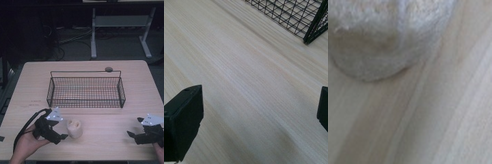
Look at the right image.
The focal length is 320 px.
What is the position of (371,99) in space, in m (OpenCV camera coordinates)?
(-0.022, 0.010, 0.180)

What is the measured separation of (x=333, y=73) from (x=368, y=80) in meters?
0.021

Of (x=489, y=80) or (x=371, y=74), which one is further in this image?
(x=489, y=80)

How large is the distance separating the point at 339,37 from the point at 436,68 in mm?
88

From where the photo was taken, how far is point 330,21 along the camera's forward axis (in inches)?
4.09

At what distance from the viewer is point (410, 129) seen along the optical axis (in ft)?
0.593

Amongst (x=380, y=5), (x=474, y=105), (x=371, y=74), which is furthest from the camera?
(x=474, y=105)

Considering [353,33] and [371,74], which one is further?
[371,74]

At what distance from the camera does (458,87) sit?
0.621ft

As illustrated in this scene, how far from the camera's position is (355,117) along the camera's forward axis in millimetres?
177

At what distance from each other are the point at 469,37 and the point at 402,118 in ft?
0.204

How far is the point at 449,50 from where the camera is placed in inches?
7.58

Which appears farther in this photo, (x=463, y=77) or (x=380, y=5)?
(x=463, y=77)

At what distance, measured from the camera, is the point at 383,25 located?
4.09 inches

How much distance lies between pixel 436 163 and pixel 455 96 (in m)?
0.037

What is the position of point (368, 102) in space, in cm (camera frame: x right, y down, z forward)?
(-2.3, 1.1, 18.0)

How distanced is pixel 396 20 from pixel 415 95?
86 mm

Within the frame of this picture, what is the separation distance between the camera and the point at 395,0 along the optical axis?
0.103 meters

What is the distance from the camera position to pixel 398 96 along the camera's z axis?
7.20 inches

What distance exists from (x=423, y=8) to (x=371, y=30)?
0.72 inches

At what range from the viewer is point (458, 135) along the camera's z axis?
18.4cm

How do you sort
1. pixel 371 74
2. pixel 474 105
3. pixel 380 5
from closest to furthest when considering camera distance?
pixel 380 5, pixel 371 74, pixel 474 105

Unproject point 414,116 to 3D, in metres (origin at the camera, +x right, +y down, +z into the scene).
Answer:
(0.002, 0.018, 0.182)
